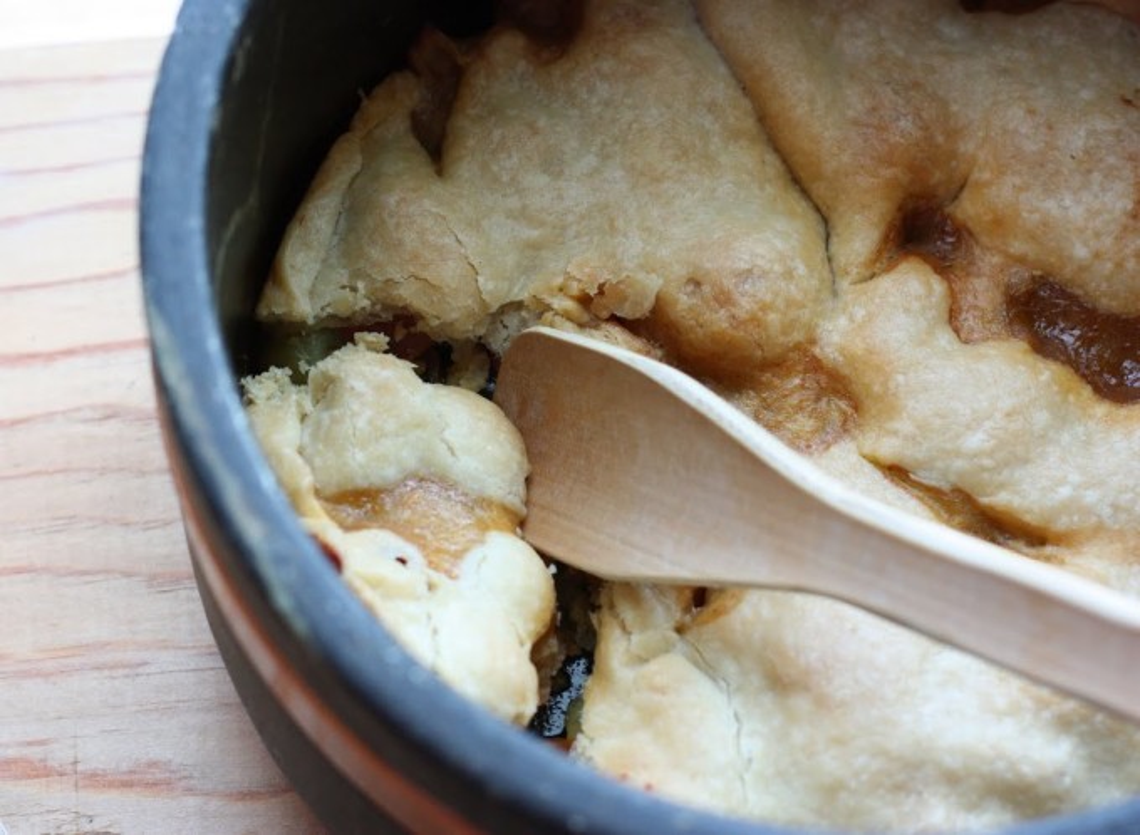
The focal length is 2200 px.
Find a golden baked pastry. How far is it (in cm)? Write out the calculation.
Pixel: (416, 512)
Edge pixels: (316, 368), (537, 703)
Size in the image = sqrt((537 - 316)**2 + (703 - 368)**2) = 401 px
Physical size ~ 8.5 cm
Depth = focal length * physical size / size in the image = 2200 * 8.5 / 401 = 46.6 cm
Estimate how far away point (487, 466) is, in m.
0.48
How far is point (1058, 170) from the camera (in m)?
0.50
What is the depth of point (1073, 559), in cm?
47.7
